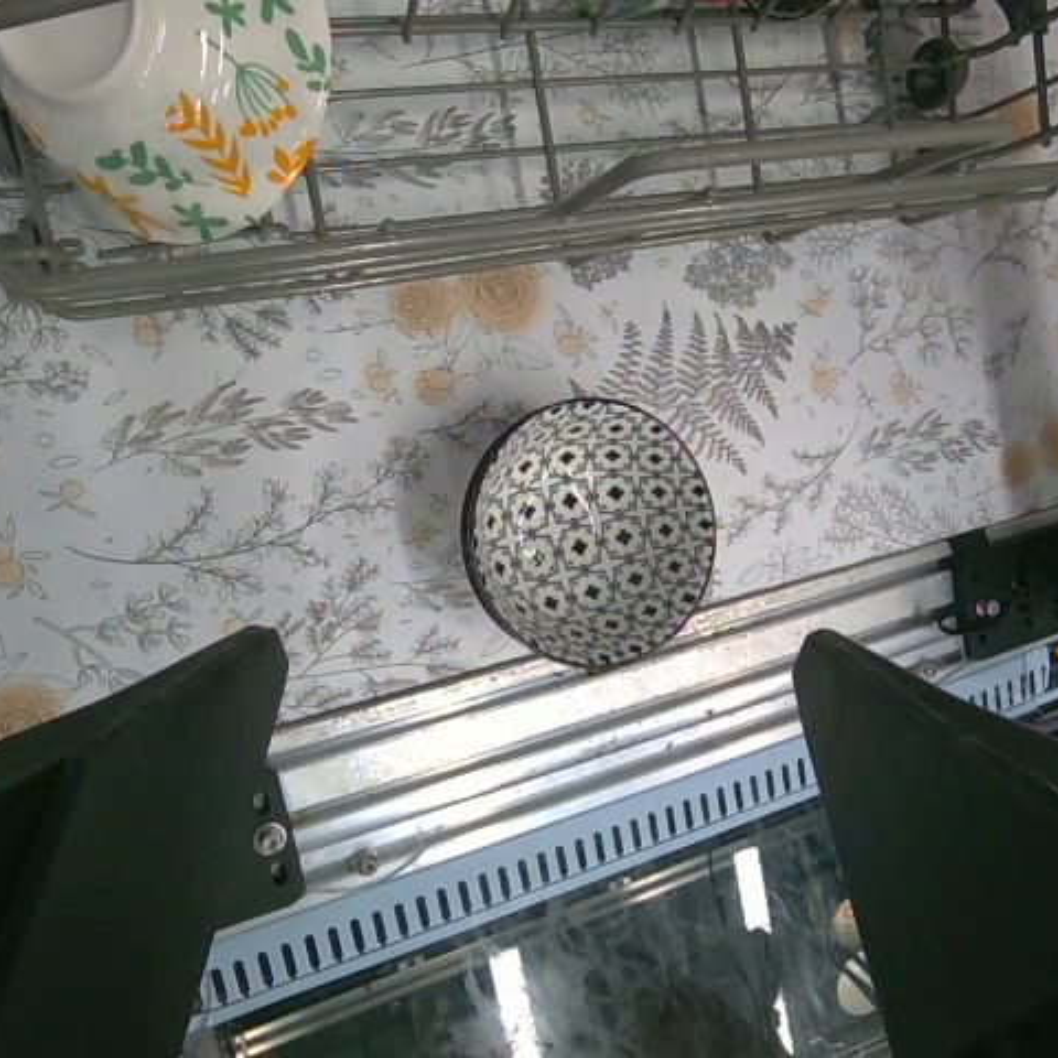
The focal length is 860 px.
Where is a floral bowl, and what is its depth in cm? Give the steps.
Position in the image: (179, 109)
Endpoints: (18, 121), (320, 121)
Size in the image = 320 - 18 = 302 px
Actual size: about 9.3 cm
Depth = focal length * actual size / size in the image = 860 * 9.3 / 302 = 26.5 cm
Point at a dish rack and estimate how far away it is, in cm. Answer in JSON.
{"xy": [849, 111], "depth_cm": 48.1}
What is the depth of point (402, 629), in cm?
41.5
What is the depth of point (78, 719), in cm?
10.3
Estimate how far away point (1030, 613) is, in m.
0.547
